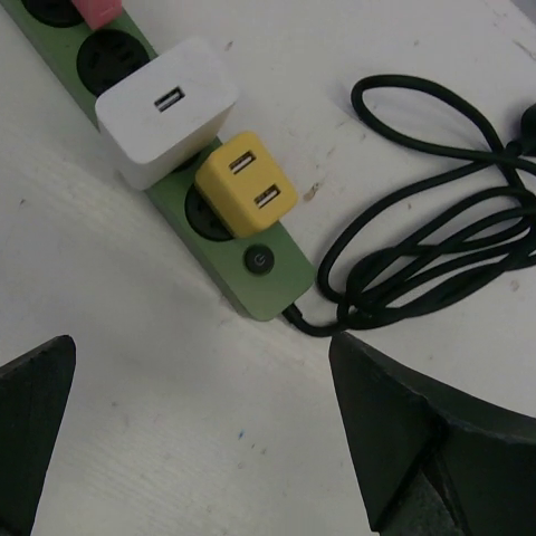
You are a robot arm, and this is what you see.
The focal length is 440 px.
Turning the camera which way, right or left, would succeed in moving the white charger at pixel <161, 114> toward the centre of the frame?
Left.
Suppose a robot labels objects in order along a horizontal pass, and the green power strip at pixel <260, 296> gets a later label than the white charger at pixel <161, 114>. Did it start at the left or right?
Left.
